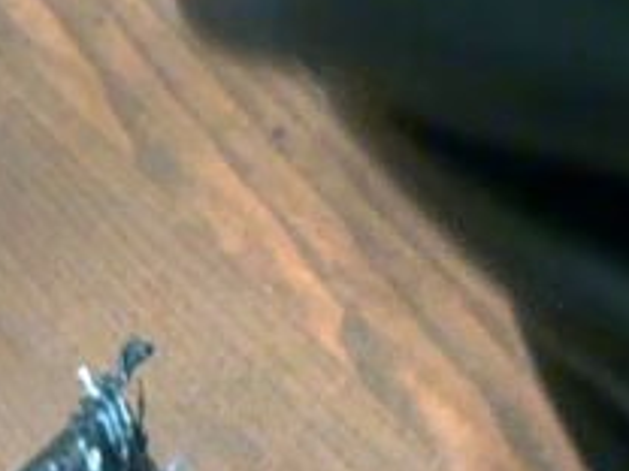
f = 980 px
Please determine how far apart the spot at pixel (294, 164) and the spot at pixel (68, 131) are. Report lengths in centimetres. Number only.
7
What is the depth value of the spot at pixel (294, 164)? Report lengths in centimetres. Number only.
28
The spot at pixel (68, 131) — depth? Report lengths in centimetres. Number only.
29
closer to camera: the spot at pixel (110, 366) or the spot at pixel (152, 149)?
spot at pixel (110, 366)
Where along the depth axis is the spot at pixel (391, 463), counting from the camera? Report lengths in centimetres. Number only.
24
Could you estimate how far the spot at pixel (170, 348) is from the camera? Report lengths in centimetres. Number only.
25
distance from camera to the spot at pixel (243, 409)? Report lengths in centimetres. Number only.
24
